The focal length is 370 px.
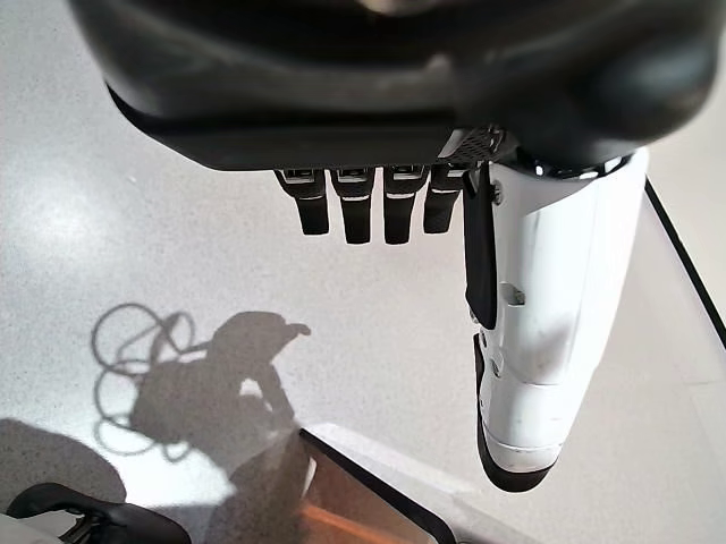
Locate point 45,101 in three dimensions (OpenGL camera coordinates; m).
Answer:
(-0.452, 0.226, -0.504)

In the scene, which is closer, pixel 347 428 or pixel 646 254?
pixel 347 428

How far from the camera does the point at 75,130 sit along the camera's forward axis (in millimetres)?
507

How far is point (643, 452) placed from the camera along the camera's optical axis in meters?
0.810

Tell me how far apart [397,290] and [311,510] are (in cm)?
35.1

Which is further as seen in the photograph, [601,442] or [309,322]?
[601,442]

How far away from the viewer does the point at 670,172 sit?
1.422 metres

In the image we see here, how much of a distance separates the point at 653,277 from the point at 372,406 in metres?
1.049

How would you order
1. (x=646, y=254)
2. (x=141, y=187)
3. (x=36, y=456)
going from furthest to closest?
1. (x=646, y=254)
2. (x=141, y=187)
3. (x=36, y=456)

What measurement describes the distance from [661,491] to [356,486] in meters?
0.730

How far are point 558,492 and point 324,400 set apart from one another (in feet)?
1.556

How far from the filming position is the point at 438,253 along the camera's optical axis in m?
0.742

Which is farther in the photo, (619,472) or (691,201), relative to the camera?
(691,201)

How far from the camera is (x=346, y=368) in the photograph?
55.7cm

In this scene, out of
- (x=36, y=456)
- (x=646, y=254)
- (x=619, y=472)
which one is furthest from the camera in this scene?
(x=646, y=254)

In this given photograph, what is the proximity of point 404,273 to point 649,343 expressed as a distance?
0.763 m

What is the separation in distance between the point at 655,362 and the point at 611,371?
0.661 feet

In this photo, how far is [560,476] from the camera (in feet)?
2.209

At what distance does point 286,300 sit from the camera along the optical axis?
55.2cm

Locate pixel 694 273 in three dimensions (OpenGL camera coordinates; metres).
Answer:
(1.115, -0.029, -1.275)

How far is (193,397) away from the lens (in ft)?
1.473

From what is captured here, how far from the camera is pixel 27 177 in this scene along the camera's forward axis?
460 millimetres

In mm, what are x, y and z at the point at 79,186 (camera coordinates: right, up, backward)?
(-386, 104, -483)
